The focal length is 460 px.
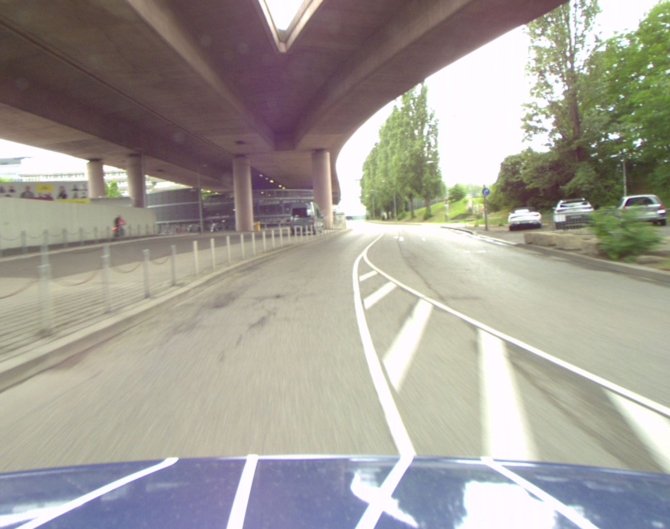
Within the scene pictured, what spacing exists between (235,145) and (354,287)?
39236 millimetres

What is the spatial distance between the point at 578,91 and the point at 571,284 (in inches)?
1303

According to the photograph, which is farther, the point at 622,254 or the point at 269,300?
the point at 622,254

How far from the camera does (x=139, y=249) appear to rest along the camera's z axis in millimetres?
20889

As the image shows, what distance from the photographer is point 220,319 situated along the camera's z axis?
7.81 metres

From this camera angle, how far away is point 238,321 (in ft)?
25.2

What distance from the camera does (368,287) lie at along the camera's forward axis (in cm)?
1047

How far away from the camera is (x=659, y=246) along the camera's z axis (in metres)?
14.0

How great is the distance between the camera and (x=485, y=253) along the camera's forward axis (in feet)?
56.9

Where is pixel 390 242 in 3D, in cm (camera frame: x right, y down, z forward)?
(253, -116, 2426)

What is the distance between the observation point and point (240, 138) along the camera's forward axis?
4219 centimetres

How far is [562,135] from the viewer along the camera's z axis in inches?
1452

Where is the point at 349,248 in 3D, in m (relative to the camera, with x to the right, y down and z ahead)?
(0.42, -0.77, 21.39)

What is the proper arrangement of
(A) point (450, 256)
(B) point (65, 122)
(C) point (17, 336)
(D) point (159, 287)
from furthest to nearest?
(B) point (65, 122), (A) point (450, 256), (D) point (159, 287), (C) point (17, 336)

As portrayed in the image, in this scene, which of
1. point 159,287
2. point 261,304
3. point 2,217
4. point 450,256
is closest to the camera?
point 261,304

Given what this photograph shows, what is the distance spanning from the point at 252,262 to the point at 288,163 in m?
50.0

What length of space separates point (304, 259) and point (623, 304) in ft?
33.3

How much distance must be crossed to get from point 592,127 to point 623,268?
3006 centimetres

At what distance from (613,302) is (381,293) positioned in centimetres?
386

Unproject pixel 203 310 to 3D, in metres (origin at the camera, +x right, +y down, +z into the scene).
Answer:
(-2.58, 0.89, 8.51)

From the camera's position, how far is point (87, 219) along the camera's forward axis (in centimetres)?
2766

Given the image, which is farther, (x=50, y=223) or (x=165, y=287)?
(x=50, y=223)

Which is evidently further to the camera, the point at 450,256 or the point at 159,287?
the point at 450,256
